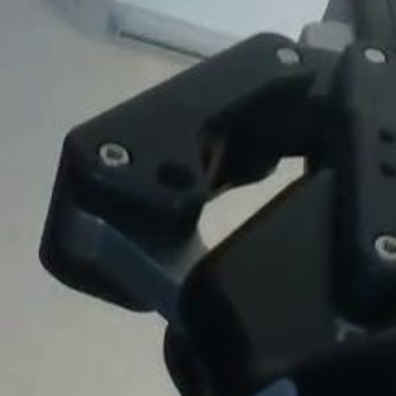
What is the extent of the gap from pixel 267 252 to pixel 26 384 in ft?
1.33

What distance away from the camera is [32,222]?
462mm

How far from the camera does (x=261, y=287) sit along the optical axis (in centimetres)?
14.2

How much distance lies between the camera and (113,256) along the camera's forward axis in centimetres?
16.2

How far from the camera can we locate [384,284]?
141mm

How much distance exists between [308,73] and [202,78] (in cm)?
2.0

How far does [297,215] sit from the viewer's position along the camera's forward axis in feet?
0.52

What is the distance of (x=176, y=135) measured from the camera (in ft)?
0.55

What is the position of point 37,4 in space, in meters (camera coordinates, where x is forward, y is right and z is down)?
(0.387, -0.055, -0.066)

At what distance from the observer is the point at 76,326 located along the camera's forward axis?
506mm

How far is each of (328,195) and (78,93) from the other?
0.858 feet

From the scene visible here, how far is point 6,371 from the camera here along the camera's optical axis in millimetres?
530

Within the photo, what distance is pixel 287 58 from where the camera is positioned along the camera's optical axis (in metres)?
0.19

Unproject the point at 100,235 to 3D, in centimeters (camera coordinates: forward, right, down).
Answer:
(16.1, -1.4, 0.5)

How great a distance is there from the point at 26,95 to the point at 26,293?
0.363 ft

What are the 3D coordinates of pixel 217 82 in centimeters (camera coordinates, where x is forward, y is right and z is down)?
(18.3, 0.3, -1.9)
